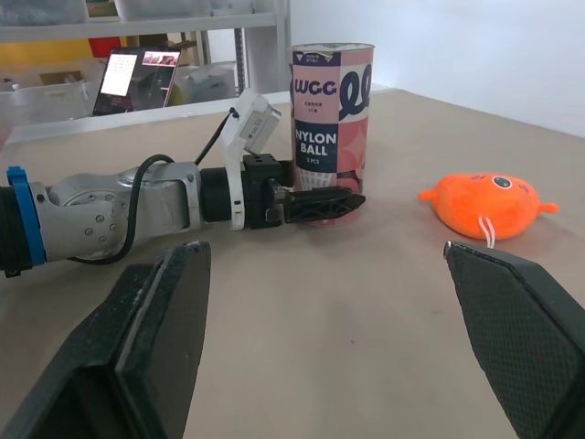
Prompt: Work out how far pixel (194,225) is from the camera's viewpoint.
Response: 30.3cm

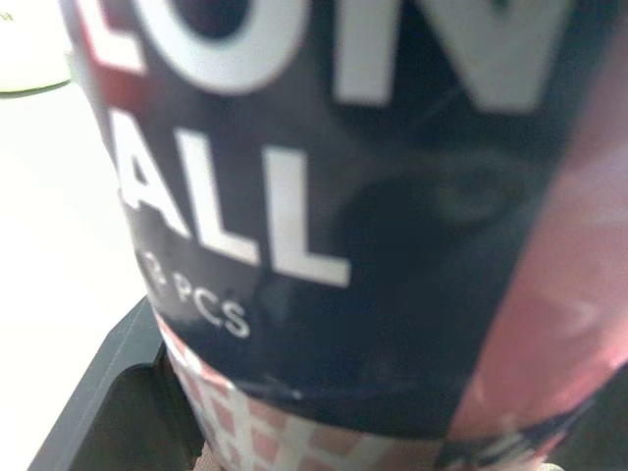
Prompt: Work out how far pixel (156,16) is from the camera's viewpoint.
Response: 4.6cm

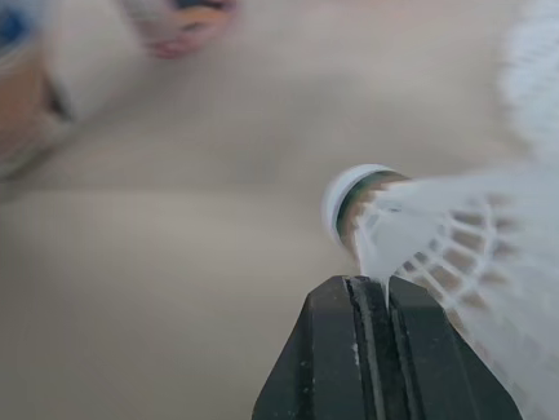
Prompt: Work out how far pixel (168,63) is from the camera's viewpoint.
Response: 34.4cm

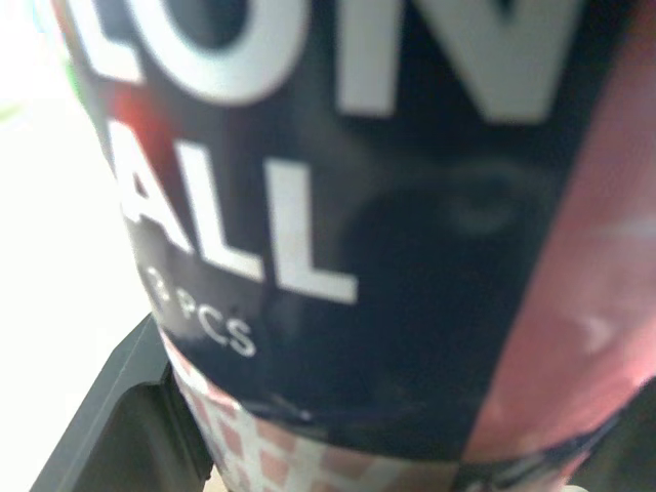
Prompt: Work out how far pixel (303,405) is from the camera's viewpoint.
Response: 6.7cm

